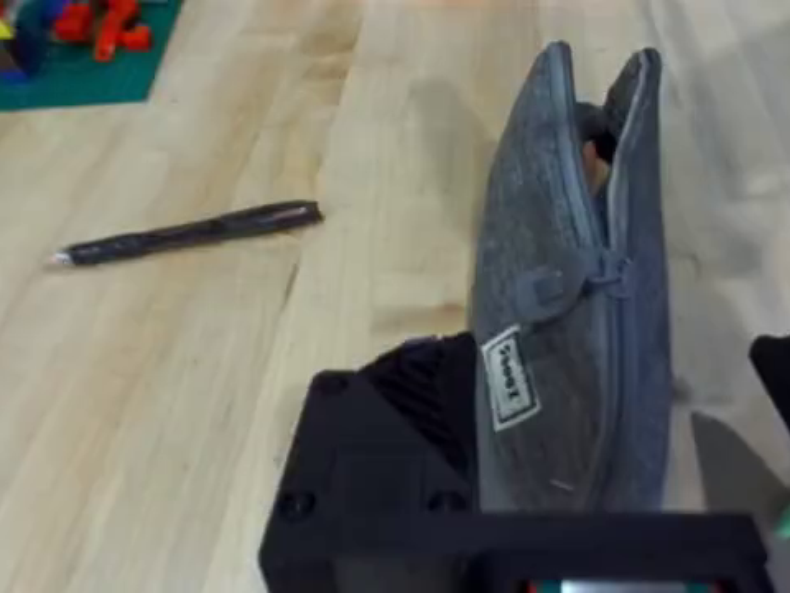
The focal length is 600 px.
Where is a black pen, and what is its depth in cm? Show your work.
Position in the image: (190, 234)
Edge pixels: (54, 257), (318, 210)
Size in pixels = √((318 − 54)² + (257 − 210)²) = 268 px
True size ≈ 13.5 cm
Distance = focal length × true size / size in pixels = 600 × 13.5 / 268 = 30.2 cm
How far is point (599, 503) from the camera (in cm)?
20.2
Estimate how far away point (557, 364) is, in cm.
19.4
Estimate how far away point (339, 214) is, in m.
0.337
